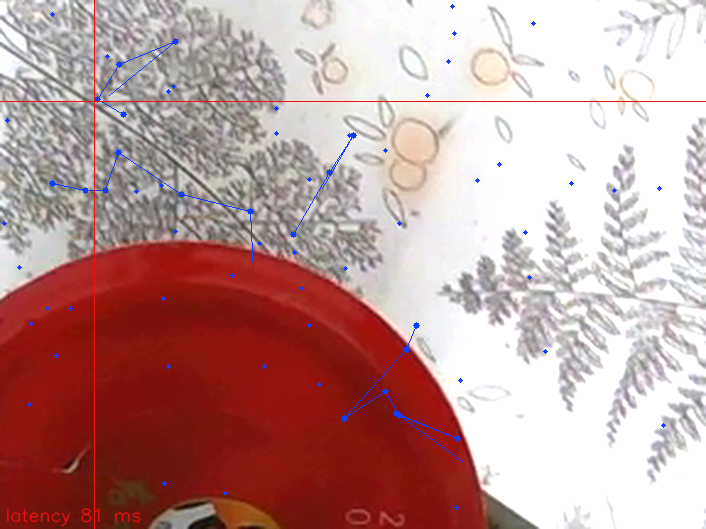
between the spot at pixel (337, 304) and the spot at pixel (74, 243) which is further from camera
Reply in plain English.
Measured from the camera, the farther of the spot at pixel (337, 304) and the spot at pixel (74, 243) is the spot at pixel (74, 243).
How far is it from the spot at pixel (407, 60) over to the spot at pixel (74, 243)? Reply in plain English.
The spot at pixel (407, 60) and the spot at pixel (74, 243) are 8.7cm apart.
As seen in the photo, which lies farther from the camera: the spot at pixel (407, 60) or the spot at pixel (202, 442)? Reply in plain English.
Of the spot at pixel (407, 60) and the spot at pixel (202, 442), the more distant from the viewpoint is the spot at pixel (407, 60).
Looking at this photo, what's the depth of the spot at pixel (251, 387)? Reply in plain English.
From where the picture was taken, the spot at pixel (251, 387) is about 10.9cm away.
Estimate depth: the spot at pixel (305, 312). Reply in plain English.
By my estimate, the spot at pixel (305, 312) is 11.1cm from the camera.
